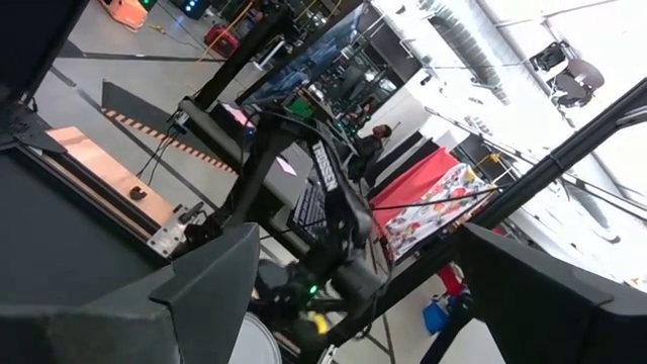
Which is nearer to us in this shot, point (430, 304) or point (450, 105)? Answer: point (430, 304)
Quick one: depth of point (391, 166) (metres)? Round it. Answer: 4.9
Estimate how far from the lens point (405, 308) is. [metres] Round it. Answer: 3.8
Point (430, 304) from point (555, 207), distance (metres)? Round it. Answer: 2.1
distance from camera to point (555, 207) (metres)? Round it. Answer: 4.3
the depth at point (426, 337) (metres)? Round it. Answer: 3.7
Quick check: how far is point (227, 315) from point (405, 308) (metres)? Round it. Answer: 4.1
